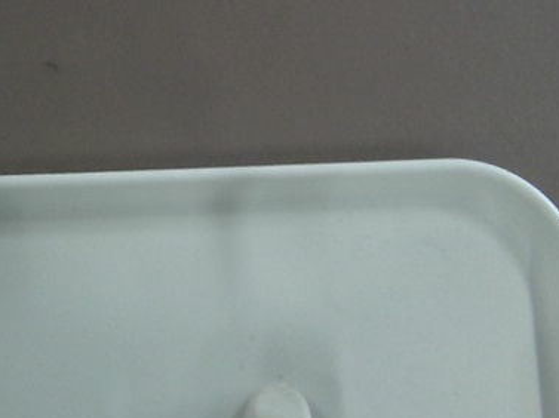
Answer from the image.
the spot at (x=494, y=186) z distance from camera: 7.4 inches.
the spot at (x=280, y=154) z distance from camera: 7.6 inches.
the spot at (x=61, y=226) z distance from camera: 7.2 inches.
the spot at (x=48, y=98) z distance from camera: 7.4 inches.
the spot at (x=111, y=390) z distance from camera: 7.1 inches.
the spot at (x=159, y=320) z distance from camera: 7.2 inches.
